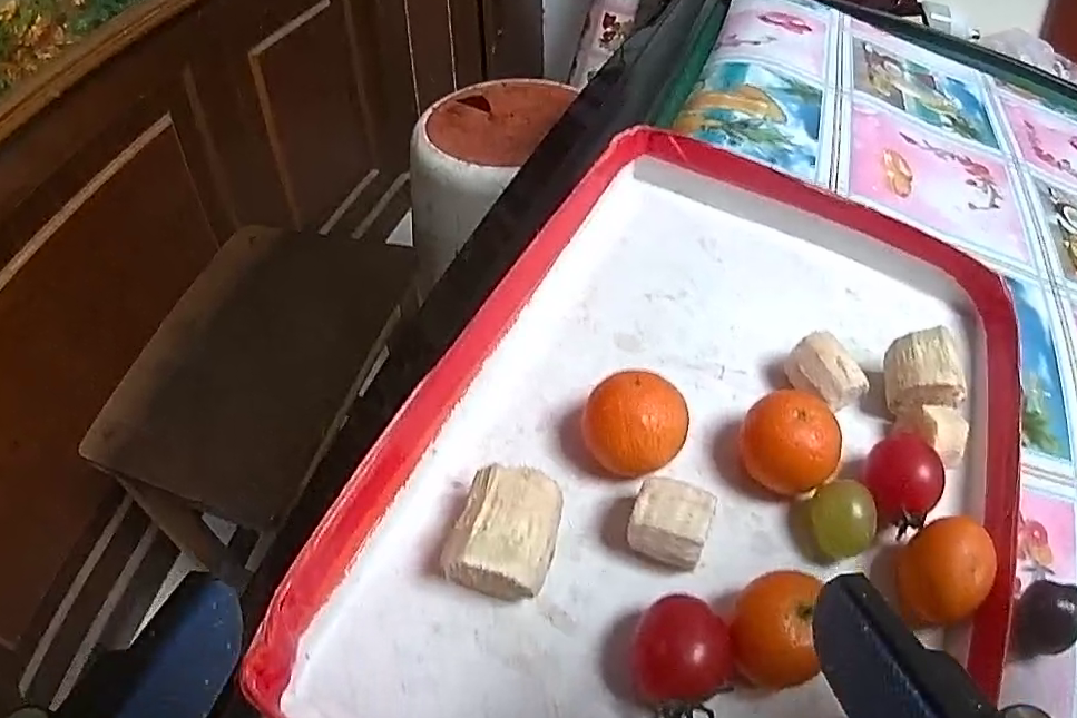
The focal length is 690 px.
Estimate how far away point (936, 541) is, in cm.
18.5
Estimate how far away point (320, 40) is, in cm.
104.1
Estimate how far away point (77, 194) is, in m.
0.67
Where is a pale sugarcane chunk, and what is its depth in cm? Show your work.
Pixel: (500, 541)
Edges: (461, 512), (554, 549)
Apparent span = √((554 − 461)² + (549 − 512)²) = 100 px
Physical span ≈ 2.8 cm
Depth = focal length × physical span ÷ apparent span = 690 × 2.8 ÷ 100 = 19.3 cm
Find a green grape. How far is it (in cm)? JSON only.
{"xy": [841, 511], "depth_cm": 20.0}
